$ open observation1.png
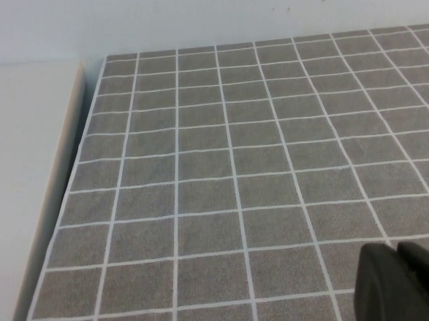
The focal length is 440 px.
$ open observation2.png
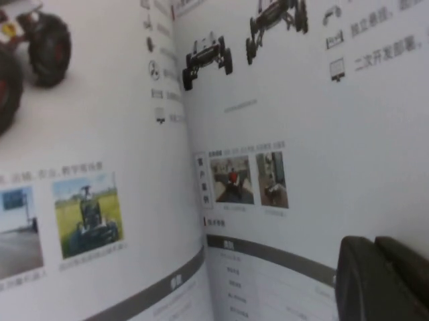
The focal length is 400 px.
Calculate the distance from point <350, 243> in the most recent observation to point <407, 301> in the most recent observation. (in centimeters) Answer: 2.9 centimetres
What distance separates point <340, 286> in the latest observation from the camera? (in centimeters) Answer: 11.1 centimetres
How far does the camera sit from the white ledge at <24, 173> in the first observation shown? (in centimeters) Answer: 42.3 centimetres
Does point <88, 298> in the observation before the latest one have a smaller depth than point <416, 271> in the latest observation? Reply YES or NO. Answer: NO
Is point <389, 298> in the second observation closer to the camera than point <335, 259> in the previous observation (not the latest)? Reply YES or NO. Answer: YES
